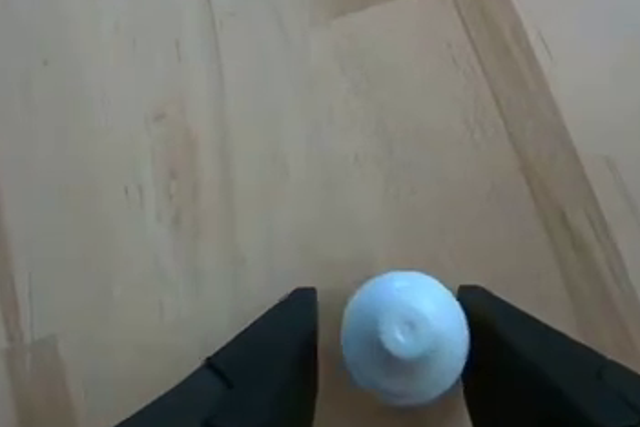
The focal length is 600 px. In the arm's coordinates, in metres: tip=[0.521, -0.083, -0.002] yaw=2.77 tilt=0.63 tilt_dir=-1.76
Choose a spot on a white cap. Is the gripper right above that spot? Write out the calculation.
White cap: pixel (405, 336)
Spot straight below the gripper: (400, 320)
Error right in the picture: about 0.002 m
Error up in the picture: about -0.006 m
Picture right, in the arm's axes = (cos(yaw), sin(yaw)) = (cos(2.77), sin(2.77)) = (-0.932, 0.363)
Picture up, in the arm's axes = (-sin(yaw), cos(yaw)) = (-0.363, -0.932)
Move = error right * picture right + error up * picture up = 0.002 * (-0.932, 0.363) + (-0.006) * (-0.363, -0.932) = (0.000, 0.006) m
Target = tip + move = (0.521, -0.083) + (0.000, 0.006) = (0.521, -0.077) m
Length of the move = sqrt(0.000^2 + 0.006^2) = 0.006 m
Lined up (within 0.02 m)? 0.006 < 0.02, so yes
